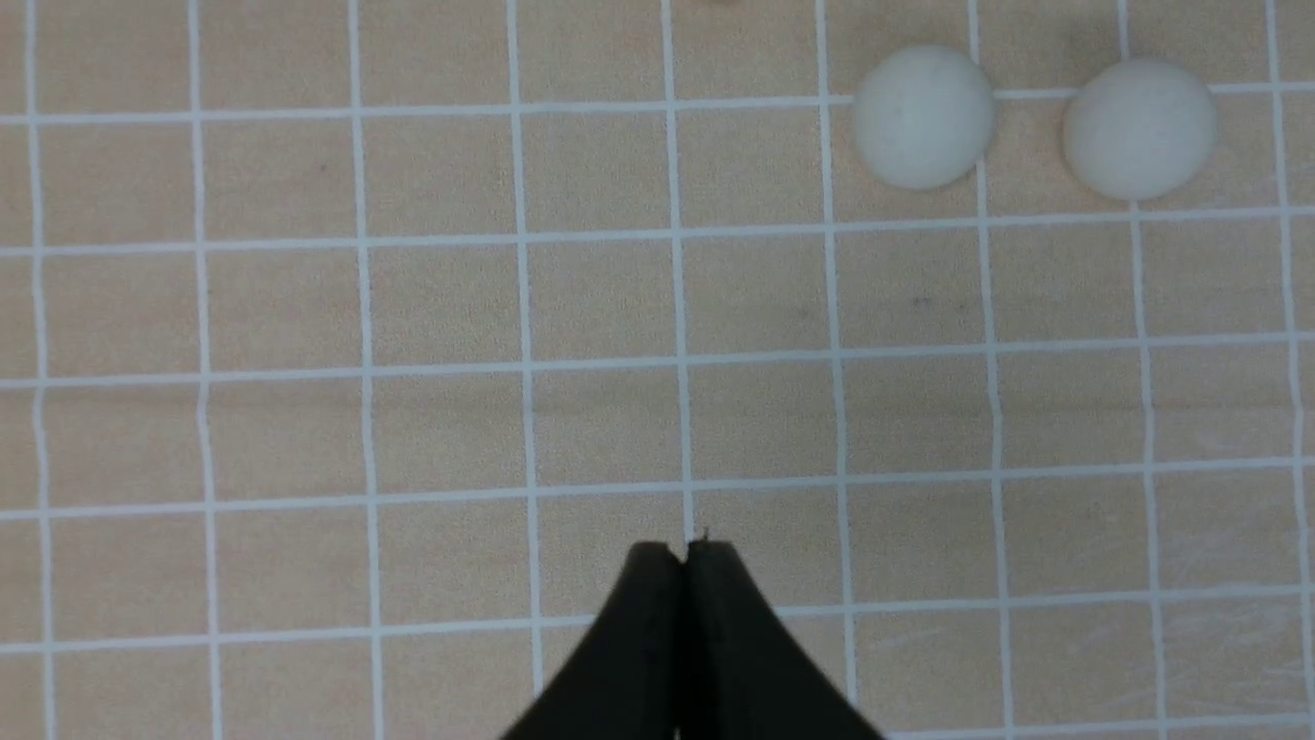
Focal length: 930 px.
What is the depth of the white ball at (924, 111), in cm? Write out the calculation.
Real span ≈ 3.9 cm
Opposite edges: (924, 45), (924, 189)
Apparent span = 189 − 45 = 144 px
Depth = focal length × real span / apparent span = 930 × 3.9 / 144 = 25.2 cm
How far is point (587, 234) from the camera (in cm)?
28.4
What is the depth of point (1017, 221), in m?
0.289
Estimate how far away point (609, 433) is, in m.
0.283
